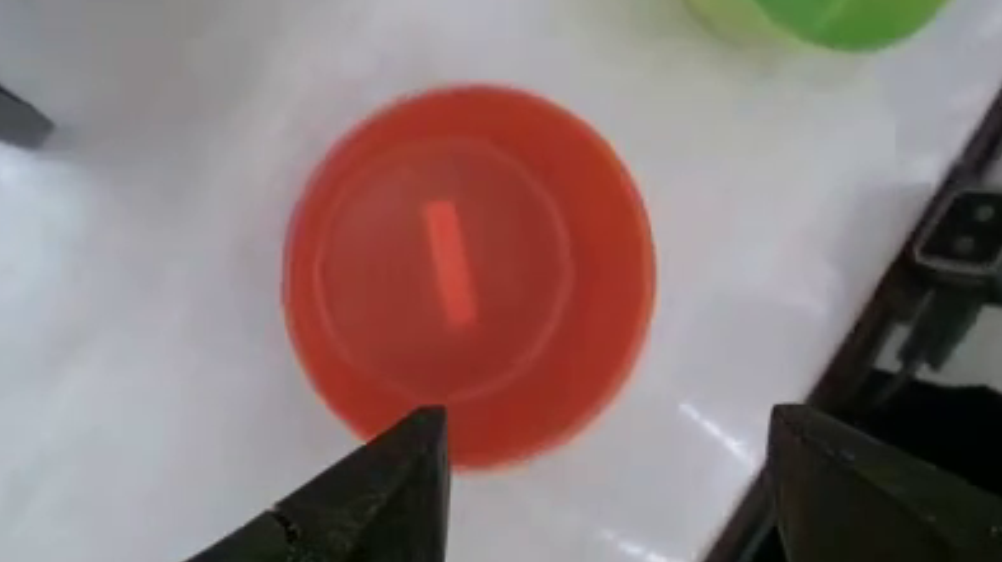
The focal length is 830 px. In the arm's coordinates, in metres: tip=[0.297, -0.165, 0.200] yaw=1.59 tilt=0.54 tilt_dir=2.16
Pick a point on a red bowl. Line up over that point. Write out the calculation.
Red bowl: at (469, 273)
Where the gripper would land: (312, 320)
Gap right in the image ~ 0.058 m
Gap up in the image ~ 0.016 m
Image right, in the arm's axes = (cos(yaw), sin(yaw)) = (cos(1.59), sin(1.59)) = (-0.019, 1.000)
Image up, in the arm's axes = (-sin(yaw), cos(yaw)) = (-1.000, -0.019)
Move = gap right * image right + gap up * image up = 0.058 * (-0.019, 1.000) + 0.016 * (-1.000, -0.019) = (-0.017, 0.058) m
Target = tip + move = (0.297, -0.165) + (-0.017, 0.058) = (0.280, -0.107) m
Length of the move = sqrt((-0.017)**2 + 0.058**2) = 0.060 m
Lined up before moving (within 0.02 m)? 0.060 >= 0.02, so no
